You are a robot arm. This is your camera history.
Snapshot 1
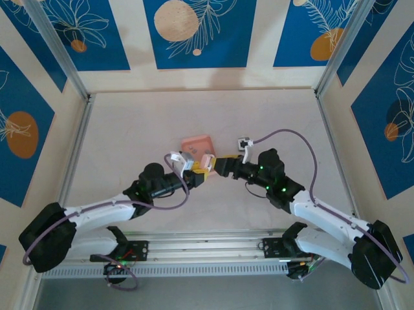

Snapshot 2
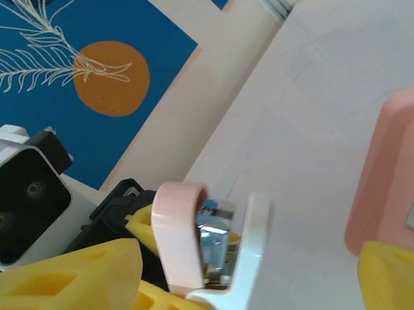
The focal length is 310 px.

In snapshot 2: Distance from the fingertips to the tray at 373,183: 0.244 metres.
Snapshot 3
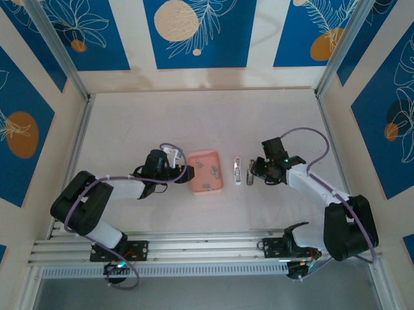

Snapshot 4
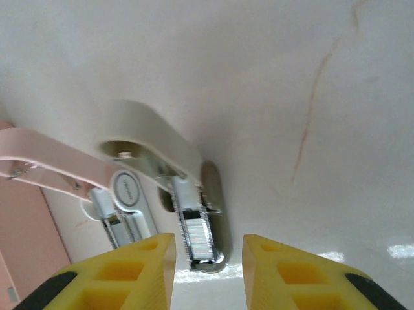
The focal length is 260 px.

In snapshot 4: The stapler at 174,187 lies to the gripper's left.
